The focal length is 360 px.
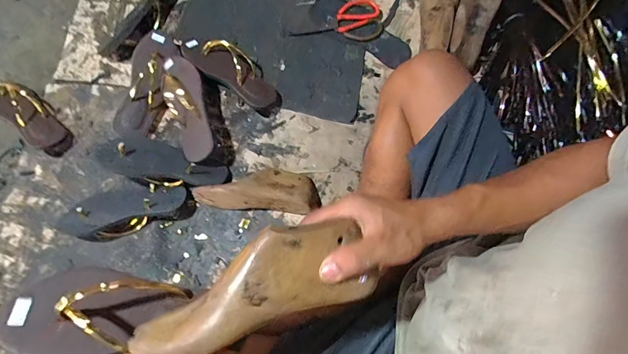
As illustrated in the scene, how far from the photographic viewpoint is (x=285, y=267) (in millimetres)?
323

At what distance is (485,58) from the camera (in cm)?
75.2

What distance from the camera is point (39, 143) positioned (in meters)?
0.741

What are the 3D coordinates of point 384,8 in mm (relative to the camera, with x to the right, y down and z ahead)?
(157, -375, 807)

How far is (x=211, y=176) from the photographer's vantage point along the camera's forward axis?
72.0cm

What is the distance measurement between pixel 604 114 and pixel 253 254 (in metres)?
0.733

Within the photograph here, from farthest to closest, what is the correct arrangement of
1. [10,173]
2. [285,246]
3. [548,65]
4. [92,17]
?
[92,17]
[10,173]
[548,65]
[285,246]

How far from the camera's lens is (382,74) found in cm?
78.0

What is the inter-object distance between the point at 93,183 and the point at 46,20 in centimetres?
43.4

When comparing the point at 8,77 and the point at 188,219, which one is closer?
the point at 188,219

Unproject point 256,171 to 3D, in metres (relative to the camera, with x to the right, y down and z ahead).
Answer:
(-0.119, -0.011, 0.751)

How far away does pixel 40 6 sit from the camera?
0.868 meters

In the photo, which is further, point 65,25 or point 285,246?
point 65,25

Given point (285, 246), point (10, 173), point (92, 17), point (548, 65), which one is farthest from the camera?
point (92, 17)

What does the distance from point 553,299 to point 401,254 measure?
12.9 cm

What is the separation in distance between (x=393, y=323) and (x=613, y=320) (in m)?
0.344

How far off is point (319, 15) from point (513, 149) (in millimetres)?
500

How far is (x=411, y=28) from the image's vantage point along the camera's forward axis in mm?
789

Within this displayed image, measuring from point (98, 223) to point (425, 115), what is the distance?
0.618 metres

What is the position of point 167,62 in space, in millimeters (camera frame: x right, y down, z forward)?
(-304, -236, 748)

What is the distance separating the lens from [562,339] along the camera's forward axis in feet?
0.649

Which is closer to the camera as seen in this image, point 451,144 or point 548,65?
point 451,144

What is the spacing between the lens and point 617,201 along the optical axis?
0.226 meters
